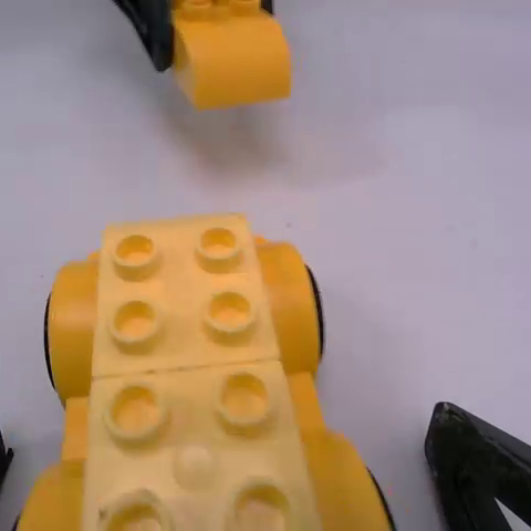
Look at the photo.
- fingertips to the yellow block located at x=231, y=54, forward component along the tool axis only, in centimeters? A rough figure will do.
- 8 cm
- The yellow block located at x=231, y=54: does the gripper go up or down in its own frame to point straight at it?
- up
